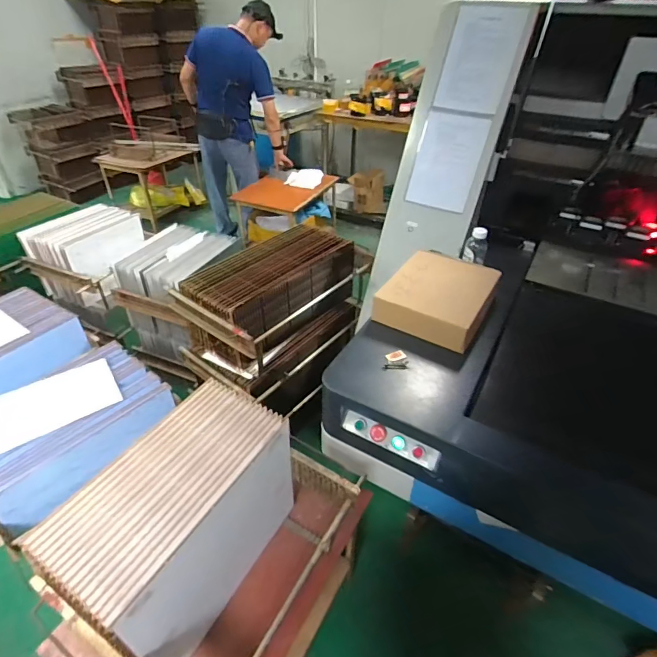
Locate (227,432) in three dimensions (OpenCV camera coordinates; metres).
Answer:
(-0.197, 0.202, 0.815)

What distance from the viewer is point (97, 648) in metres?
0.66

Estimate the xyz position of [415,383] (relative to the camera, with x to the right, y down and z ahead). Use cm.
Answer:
(21.1, 13.1, 100.6)

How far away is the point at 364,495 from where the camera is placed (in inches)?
42.32

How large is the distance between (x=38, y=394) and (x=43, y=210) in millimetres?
1440

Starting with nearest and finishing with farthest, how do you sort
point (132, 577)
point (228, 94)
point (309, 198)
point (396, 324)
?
point (132, 577)
point (396, 324)
point (228, 94)
point (309, 198)

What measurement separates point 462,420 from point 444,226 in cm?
85.0

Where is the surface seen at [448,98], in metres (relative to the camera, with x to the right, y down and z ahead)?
(0.421, -0.803, 1.459)

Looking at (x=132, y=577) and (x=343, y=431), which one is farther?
(x=343, y=431)

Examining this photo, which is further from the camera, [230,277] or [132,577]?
[230,277]

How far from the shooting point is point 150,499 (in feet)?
2.35

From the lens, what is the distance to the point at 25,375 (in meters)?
1.38

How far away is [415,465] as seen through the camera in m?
0.97

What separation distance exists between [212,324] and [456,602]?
3.825 feet

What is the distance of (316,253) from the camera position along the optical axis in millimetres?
1599

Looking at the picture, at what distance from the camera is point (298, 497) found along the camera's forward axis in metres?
1.07

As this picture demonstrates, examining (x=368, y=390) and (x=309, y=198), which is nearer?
(x=368, y=390)

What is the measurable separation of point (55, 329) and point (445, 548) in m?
1.50

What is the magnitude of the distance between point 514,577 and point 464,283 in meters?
0.89

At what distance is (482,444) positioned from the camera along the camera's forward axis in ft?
2.88

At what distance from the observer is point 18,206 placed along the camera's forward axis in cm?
225.3

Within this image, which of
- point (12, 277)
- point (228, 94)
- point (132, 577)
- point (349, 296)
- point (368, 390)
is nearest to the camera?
point (132, 577)

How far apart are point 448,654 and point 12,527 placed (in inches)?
50.74
